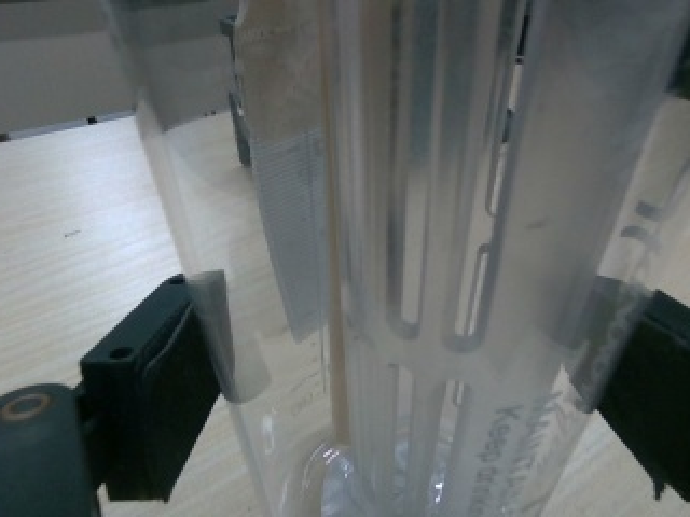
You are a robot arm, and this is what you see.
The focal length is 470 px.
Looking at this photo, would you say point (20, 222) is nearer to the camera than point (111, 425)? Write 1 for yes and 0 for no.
0
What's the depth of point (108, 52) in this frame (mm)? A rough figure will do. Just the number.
1427
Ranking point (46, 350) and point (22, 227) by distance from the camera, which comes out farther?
point (22, 227)
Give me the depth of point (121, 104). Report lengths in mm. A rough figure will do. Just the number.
1527
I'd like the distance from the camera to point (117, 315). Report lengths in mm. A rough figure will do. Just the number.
225
